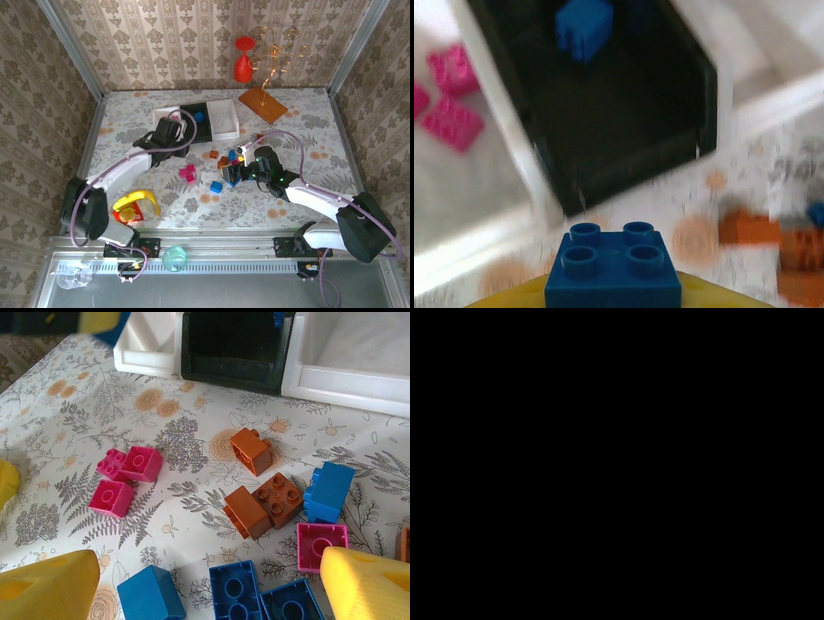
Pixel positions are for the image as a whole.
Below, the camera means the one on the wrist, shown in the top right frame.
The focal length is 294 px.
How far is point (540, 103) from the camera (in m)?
0.24
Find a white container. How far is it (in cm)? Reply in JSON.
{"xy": [449, 181], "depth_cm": 22.6}
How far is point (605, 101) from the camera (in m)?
0.25
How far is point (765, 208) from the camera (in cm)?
24.0
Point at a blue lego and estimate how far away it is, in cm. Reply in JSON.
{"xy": [613, 290], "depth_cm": 6.7}
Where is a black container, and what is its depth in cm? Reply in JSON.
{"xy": [614, 143], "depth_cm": 24.0}
